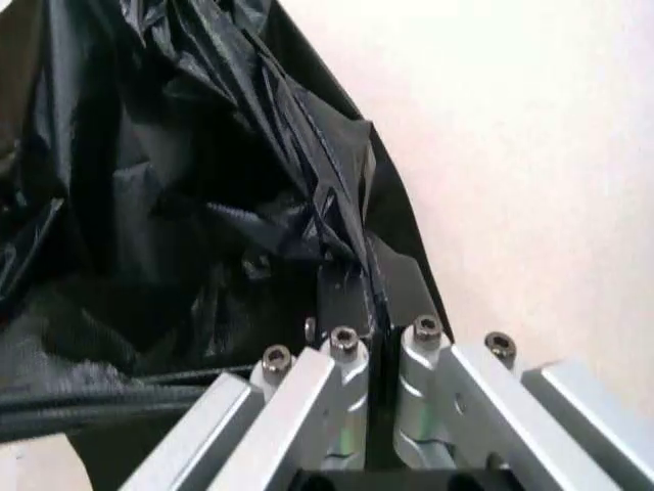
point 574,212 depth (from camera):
27.8 cm.
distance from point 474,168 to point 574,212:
9.5 cm.
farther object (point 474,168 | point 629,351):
Point 629,351.
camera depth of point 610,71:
25.1 cm.
